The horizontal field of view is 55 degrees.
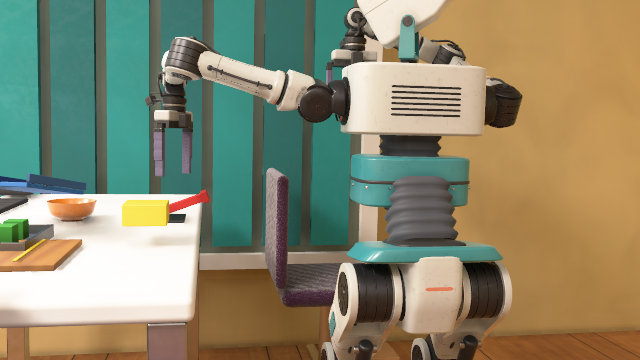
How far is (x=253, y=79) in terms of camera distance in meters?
1.40

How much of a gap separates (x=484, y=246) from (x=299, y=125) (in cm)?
132.3

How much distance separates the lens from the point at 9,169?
2350 mm

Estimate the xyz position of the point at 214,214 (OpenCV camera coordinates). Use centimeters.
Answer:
(-43.2, 14.1, 250.5)

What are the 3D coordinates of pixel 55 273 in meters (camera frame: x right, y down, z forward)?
(-0.449, 0.159, 1.038)

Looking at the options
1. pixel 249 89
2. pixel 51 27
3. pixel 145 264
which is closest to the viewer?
pixel 145 264

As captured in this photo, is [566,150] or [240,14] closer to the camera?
[240,14]

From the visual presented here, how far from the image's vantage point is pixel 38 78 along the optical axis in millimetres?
2347

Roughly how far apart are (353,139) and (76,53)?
116.7 cm

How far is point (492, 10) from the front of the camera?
289.5 centimetres

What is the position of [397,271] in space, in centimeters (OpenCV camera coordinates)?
(17.2, 20.4, 136.0)

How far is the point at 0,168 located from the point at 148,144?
0.56 meters

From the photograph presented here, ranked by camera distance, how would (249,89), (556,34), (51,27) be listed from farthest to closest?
(556,34), (51,27), (249,89)

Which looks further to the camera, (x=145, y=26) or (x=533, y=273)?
(x=533, y=273)

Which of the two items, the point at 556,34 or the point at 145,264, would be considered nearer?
the point at 145,264

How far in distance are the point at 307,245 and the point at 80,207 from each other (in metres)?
1.25

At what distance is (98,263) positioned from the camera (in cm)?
111.9

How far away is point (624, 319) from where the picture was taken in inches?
124.82

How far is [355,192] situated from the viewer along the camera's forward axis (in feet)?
4.87

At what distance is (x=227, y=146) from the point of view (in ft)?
8.17

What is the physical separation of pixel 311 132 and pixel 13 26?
4.011 feet

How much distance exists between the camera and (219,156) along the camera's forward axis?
2.49 meters

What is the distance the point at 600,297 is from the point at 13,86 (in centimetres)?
289.1
